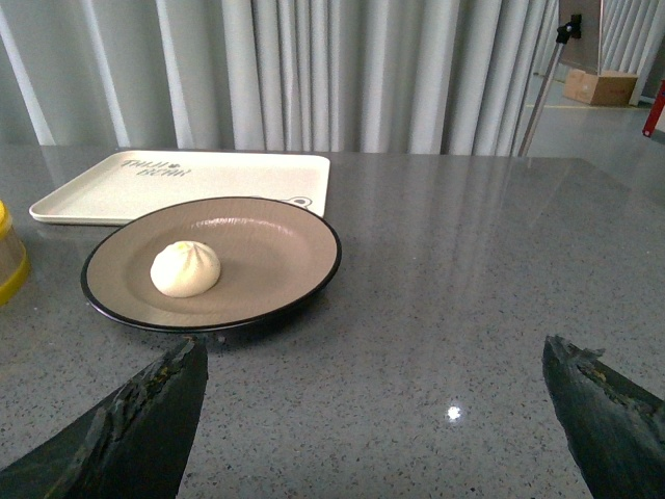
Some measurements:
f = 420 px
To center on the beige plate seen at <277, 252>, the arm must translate left.
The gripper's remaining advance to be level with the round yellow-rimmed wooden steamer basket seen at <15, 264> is 264 mm.
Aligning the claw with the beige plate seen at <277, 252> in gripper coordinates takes 65 mm left and 140 mm down.
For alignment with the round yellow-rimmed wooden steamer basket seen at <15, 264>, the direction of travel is left.
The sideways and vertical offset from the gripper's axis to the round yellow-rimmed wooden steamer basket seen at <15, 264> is 319 mm left and 139 mm down.
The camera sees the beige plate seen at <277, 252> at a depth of 422 mm.
